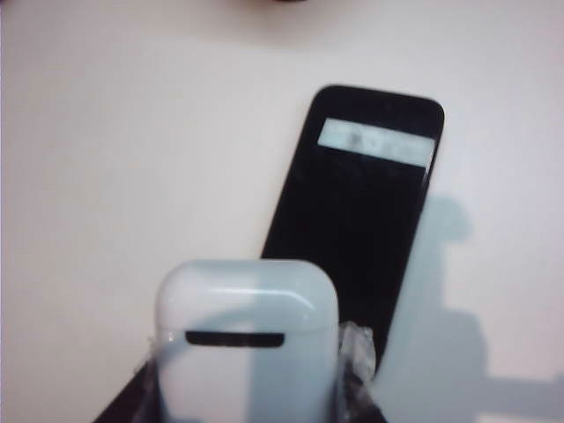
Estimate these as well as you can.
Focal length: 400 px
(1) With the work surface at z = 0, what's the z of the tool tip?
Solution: 13.8 cm
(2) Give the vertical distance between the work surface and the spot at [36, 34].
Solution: 0.0 cm
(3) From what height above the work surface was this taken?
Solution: 23.4 cm
